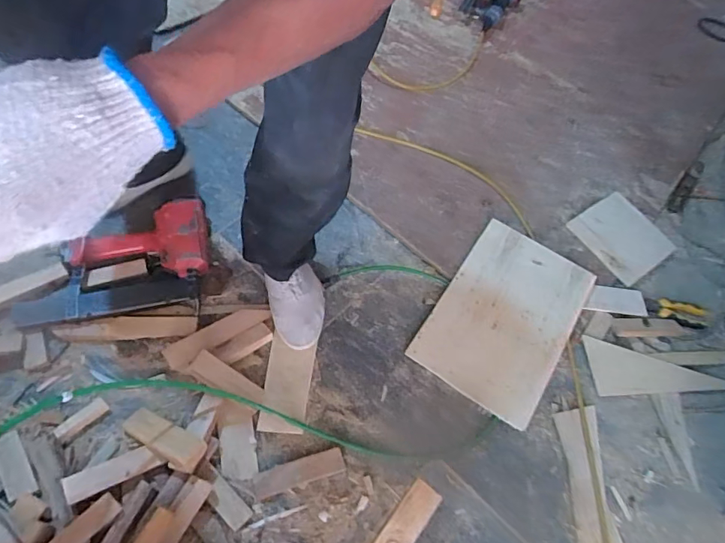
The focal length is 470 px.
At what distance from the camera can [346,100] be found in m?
0.489

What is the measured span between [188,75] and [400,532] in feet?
1.749

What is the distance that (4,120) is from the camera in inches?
8.71

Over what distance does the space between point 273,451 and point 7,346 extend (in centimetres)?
46.9

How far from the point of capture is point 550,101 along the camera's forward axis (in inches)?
50.01

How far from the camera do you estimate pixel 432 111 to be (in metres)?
1.198

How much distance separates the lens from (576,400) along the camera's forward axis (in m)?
0.864

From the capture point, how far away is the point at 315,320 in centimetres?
86.2

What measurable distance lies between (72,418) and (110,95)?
66.8cm

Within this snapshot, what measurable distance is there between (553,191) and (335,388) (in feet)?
2.151

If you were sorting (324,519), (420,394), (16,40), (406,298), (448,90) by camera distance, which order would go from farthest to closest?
(448,90) > (406,298) > (420,394) > (324,519) > (16,40)

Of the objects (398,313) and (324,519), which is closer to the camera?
(324,519)

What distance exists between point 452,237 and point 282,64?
0.728m

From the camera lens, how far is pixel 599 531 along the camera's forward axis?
764mm

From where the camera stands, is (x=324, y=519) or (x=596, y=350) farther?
(x=596, y=350)

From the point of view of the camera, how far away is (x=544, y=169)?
1.103 m

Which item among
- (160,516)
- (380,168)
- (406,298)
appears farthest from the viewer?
(380,168)

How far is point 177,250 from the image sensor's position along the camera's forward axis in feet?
2.809

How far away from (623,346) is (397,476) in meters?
0.512

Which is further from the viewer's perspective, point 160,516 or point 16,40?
point 160,516

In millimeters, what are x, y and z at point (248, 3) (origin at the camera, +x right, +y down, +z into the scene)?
(-75, -177, 308)

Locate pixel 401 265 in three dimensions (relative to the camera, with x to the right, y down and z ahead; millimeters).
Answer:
(82, -12, 972)

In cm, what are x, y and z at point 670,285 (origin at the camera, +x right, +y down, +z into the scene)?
(64.8, 2.9, 98.2)
